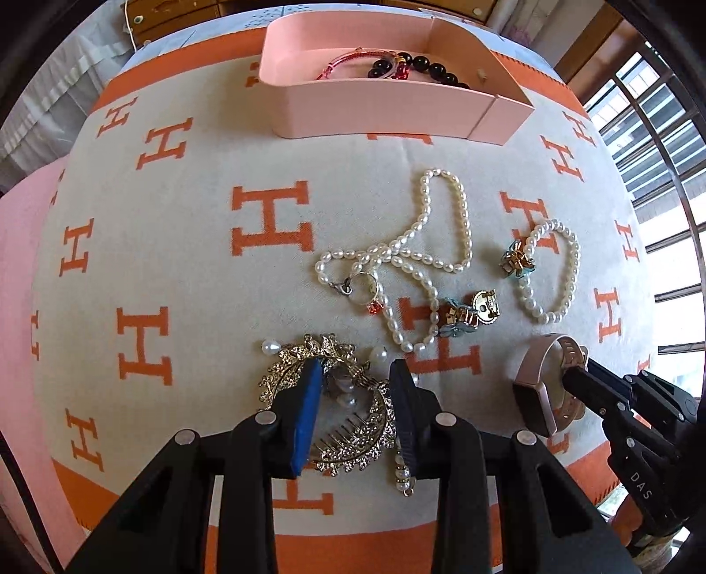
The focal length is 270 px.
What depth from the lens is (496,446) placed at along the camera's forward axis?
0.063 meters

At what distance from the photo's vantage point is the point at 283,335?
133 millimetres

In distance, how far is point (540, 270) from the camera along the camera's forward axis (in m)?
0.151

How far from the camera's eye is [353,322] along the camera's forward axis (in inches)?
5.38

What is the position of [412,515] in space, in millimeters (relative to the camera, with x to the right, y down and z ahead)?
(37, 129, 122)

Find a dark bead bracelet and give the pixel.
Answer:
(423, 66)

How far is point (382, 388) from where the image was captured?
131 millimetres

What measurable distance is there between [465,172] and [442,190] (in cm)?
2.7

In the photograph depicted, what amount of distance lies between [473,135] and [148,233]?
23.2 cm

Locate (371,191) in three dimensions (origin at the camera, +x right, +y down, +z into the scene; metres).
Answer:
(0.011, -0.062, 0.148)

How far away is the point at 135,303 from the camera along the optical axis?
0.127 m

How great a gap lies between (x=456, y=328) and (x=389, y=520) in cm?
12.1

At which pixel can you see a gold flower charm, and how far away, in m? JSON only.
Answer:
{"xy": [465, 313], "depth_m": 0.125}

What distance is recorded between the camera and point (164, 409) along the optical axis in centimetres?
12.0

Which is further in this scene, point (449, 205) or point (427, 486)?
point (449, 205)

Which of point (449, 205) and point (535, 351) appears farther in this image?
point (449, 205)

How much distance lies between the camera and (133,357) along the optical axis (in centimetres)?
12.2

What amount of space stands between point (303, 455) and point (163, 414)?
0.352 feet

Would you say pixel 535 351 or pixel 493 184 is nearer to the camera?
pixel 535 351

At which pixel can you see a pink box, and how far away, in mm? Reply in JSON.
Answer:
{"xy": [383, 103], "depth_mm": 128}

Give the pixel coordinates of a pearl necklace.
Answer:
[414, 251]
